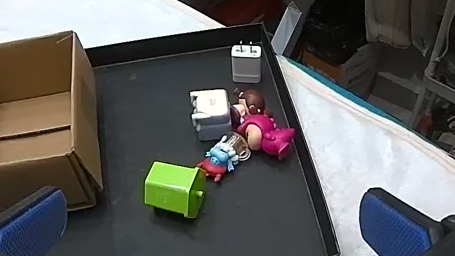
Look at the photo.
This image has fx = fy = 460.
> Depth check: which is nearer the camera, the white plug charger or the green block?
The nearer one is the green block.
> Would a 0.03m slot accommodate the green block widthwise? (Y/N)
N
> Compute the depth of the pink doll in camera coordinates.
It's 0.501m away.
